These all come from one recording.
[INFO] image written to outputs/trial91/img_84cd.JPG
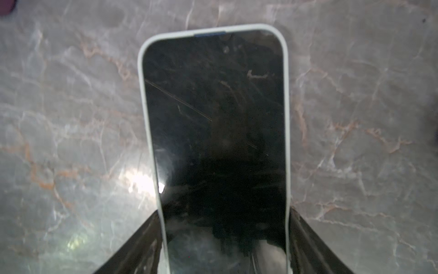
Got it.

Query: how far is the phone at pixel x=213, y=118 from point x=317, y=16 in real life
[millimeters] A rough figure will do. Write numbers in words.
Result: Seventy-six millimetres
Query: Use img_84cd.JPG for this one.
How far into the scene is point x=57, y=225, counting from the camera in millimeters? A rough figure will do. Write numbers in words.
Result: One hundred one millimetres
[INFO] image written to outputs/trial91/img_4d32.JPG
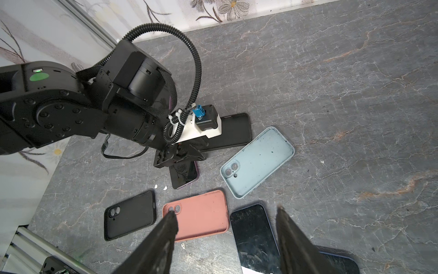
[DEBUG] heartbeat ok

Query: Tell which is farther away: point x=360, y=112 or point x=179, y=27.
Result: Point x=179, y=27
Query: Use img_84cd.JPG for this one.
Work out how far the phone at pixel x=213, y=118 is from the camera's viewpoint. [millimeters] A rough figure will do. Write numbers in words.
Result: Eighty-seven millimetres
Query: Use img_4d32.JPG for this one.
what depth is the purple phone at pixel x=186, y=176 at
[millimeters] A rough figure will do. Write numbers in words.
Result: Three hundred sixty-three millimetres
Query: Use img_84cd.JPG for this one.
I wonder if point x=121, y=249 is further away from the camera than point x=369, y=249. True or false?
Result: False
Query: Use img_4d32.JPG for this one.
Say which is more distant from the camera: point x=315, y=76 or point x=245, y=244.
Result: Point x=315, y=76
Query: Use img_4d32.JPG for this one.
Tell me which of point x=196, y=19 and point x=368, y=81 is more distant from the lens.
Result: Point x=196, y=19
